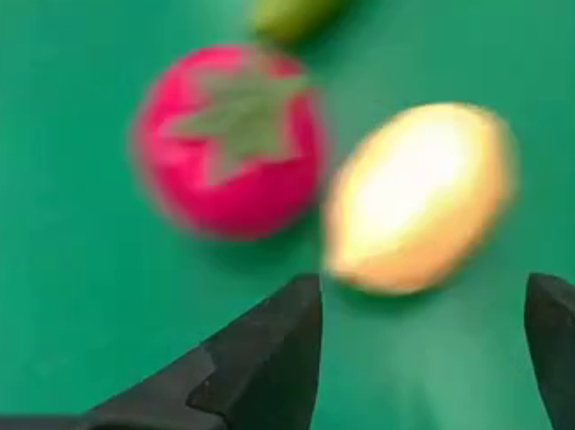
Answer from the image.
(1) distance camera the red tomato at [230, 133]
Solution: 18.5 cm
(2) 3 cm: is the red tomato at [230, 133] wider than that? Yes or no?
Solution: Yes
